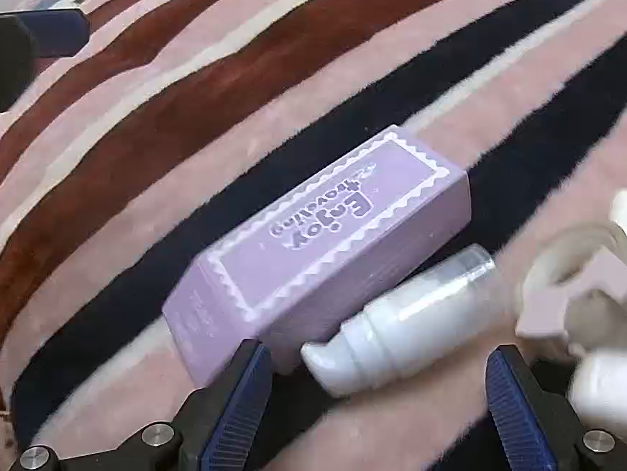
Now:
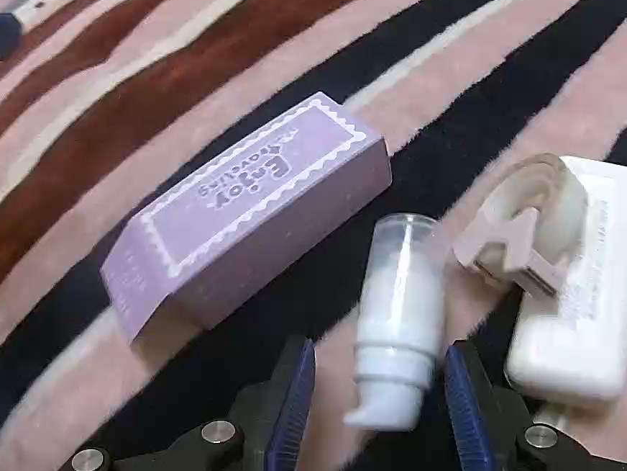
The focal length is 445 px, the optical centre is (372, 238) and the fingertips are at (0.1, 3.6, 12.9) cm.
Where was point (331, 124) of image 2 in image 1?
[411, 160]
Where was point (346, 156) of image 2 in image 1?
[430, 193]
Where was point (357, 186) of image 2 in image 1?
[439, 223]
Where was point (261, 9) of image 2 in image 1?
[314, 19]
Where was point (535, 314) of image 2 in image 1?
[597, 348]
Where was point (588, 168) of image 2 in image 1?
out of view
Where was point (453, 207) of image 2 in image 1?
[517, 235]
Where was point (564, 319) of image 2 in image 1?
[623, 353]
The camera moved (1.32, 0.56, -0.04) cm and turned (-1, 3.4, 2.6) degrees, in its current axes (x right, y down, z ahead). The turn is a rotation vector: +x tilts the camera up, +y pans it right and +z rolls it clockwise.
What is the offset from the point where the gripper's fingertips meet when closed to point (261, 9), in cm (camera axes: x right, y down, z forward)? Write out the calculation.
Match in image 1: (314, 19)
Lens distortion: too large to triangulate
Depth ≈ 25.0 cm
Right of the camera ≈ -7.1 cm
Down from the camera ≈ -14.6 cm
From the fingertips = (right, down, depth) - fingertips = (-7.1, -14.6, 25.0) - (0.1, 3.6, 12.9) = (-7.2, -18.2, 12.1) cm
Between the fingers? no
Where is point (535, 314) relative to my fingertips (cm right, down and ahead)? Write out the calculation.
Match in image 1: (597, 348)
Lens distortion: too large to triangulate
Depth ≈ 11.5 cm
Right of the camera ≈ 4.5 cm
Down from the camera ≈ 2.1 cm
From the fingertips = (right, down, depth) - fingertips = (4.5, 2.1, 11.5) - (0.1, 3.6, 12.9) = (4.4, -1.5, -1.4) cm
Between the fingers? no
